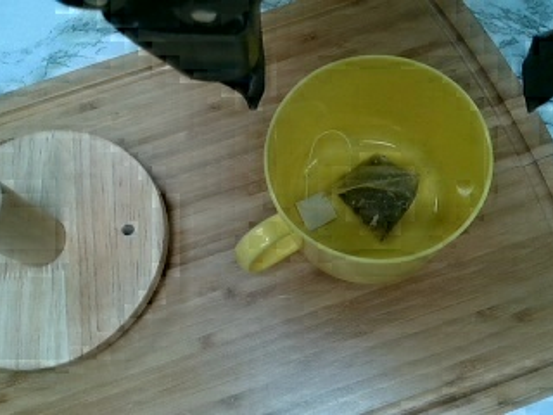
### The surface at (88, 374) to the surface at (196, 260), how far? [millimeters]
roughly 87 mm

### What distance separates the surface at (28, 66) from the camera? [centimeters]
roughly 41.1 cm

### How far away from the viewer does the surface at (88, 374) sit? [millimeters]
roughly 310 mm

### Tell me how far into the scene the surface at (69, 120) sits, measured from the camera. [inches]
roughly 14.4 in

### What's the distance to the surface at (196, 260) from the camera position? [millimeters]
roughly 326 mm

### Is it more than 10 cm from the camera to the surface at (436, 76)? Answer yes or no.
yes

